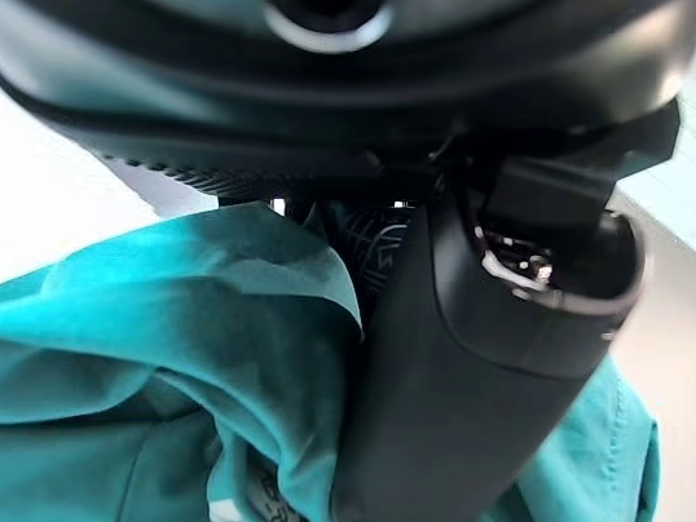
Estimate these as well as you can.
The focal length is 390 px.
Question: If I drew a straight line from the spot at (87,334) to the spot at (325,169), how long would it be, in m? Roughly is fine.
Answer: That's roughly 0.05 meters.

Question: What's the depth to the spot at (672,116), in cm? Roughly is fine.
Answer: Maybe 6 centimeters.

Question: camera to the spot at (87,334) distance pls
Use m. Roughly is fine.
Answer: I'd estimate 0.07 meters.

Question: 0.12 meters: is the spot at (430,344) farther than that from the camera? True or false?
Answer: False.

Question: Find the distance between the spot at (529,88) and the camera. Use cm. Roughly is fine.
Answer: Roughly 5 centimeters.

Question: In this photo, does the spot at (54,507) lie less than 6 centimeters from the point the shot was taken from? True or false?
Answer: False.

